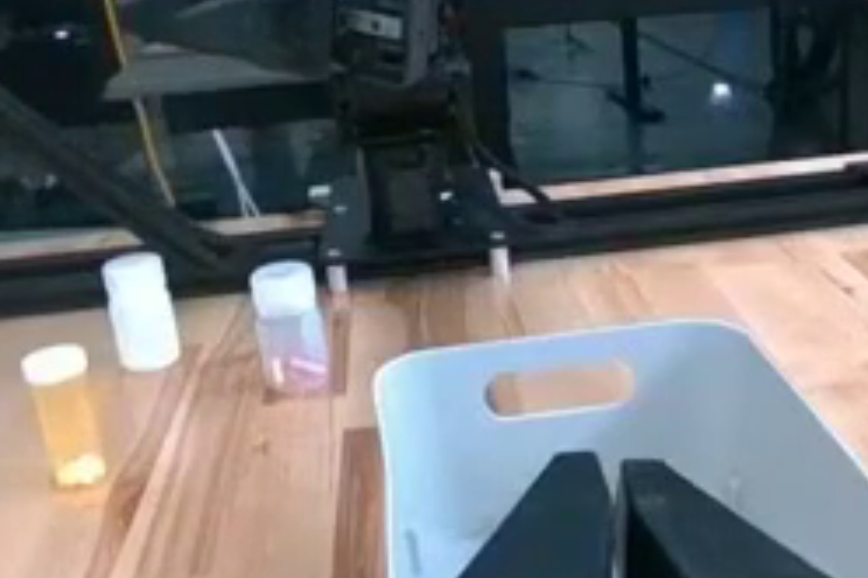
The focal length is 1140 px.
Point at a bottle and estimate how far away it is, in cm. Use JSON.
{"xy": [281, 285], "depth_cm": 60.2}
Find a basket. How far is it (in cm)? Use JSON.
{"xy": [712, 418], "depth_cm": 43.7}
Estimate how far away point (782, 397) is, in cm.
39.1
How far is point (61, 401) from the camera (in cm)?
51.7
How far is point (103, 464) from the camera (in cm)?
55.1
